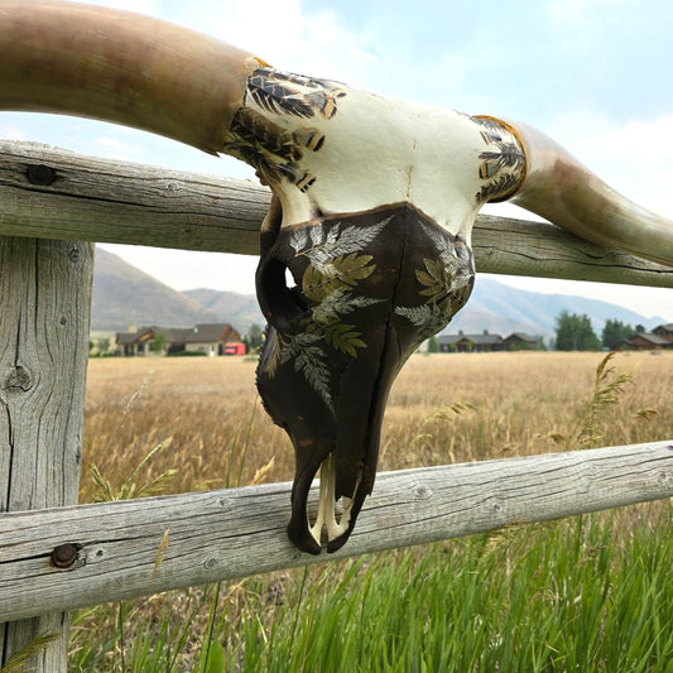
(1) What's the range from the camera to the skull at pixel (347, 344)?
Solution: Approximately 0.978 meters
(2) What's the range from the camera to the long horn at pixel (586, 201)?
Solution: Approximately 1.293 meters
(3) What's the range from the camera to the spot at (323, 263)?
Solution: Approximately 0.937 meters
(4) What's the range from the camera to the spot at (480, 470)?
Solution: Approximately 1.479 meters
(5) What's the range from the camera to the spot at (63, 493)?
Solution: Approximately 1.225 meters
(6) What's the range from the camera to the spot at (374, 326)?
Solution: Approximately 0.972 meters
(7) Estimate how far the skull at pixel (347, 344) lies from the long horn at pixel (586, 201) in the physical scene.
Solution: Approximately 0.504 meters
